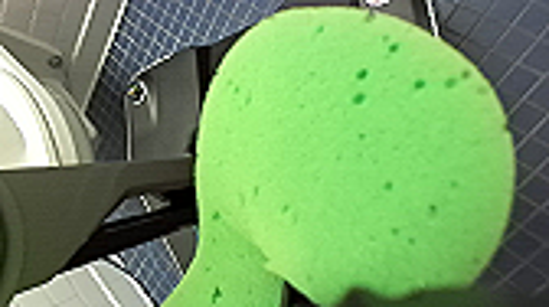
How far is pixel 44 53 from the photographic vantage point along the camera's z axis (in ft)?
3.17

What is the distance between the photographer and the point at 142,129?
66.1 centimetres

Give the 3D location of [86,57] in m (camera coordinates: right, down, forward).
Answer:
(-0.689, -0.379, 1.085)

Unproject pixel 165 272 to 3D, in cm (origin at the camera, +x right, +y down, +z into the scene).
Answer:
(-37.5, 43.1, 105.0)

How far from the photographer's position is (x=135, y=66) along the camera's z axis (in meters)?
1.06

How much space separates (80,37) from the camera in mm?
1033

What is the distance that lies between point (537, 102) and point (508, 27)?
0.532 feet

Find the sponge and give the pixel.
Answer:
(351, 155)

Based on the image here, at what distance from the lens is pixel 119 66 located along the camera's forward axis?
3.642ft

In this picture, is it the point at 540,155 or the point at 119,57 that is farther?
the point at 119,57

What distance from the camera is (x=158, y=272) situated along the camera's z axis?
3.499 ft

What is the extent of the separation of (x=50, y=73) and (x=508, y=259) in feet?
4.72

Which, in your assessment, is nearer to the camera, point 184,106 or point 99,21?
point 184,106

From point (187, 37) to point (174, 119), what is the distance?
1.527 feet

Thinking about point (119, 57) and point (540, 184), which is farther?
point (119, 57)

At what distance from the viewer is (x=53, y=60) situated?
997 millimetres

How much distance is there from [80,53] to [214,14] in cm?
56.8

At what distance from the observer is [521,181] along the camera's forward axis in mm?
579
